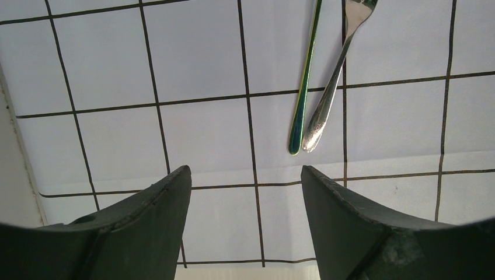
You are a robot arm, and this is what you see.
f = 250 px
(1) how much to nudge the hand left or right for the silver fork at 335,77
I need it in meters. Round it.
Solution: right 0.07
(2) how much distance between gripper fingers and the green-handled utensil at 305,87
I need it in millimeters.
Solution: 102
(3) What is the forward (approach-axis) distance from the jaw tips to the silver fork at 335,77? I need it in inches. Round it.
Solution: 4
